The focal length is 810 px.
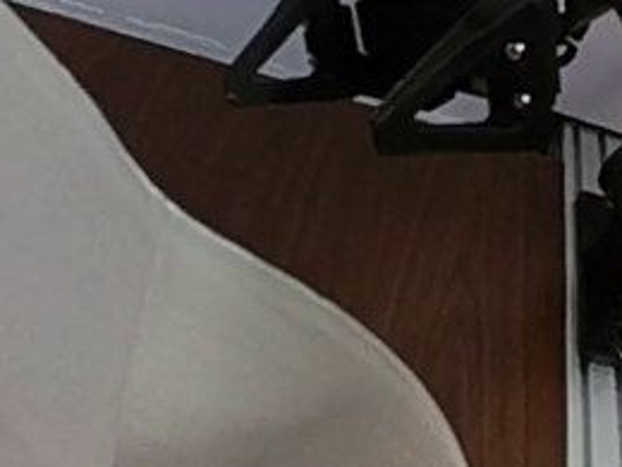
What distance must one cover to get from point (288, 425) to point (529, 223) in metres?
0.620

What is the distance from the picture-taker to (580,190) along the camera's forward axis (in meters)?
0.753

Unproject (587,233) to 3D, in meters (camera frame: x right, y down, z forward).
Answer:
(0.247, 0.002, 0.695)

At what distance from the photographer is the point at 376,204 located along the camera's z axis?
2.266 feet

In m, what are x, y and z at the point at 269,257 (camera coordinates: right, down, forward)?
(-0.033, 0.019, 0.632)

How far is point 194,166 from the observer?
686mm

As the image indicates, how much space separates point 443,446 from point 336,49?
29.4 centimetres

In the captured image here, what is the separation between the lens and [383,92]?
0.389 meters

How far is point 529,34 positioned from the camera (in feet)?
0.924

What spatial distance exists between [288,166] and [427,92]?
433 mm

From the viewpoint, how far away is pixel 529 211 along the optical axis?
71.6 cm

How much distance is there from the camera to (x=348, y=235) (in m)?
0.662

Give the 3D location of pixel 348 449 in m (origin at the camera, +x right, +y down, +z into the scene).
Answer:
(0.005, 0.032, 0.117)

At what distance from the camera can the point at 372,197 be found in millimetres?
696

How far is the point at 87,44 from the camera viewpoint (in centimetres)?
77.7
